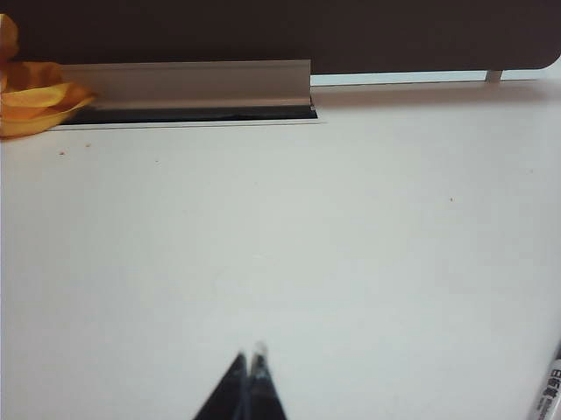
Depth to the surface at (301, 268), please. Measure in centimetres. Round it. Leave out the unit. 30
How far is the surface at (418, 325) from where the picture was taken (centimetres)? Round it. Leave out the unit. 26
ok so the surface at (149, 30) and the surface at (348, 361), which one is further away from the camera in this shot surface at (149, 30)
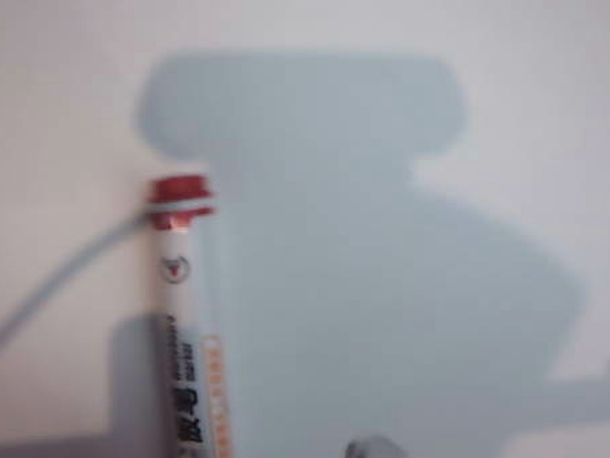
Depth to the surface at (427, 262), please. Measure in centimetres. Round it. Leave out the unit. 18
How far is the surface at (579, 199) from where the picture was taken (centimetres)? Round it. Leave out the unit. 19
